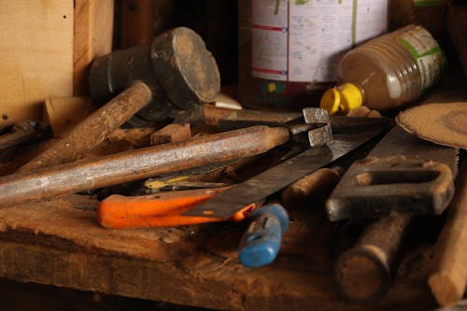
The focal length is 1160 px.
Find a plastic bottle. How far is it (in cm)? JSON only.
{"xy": [386, 72], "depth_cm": 132.6}
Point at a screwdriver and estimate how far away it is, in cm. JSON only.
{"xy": [263, 235], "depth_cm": 94.3}
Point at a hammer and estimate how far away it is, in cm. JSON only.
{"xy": [138, 89], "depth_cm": 126.9}
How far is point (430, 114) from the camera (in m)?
1.162
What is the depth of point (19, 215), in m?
1.075
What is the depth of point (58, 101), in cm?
132.7
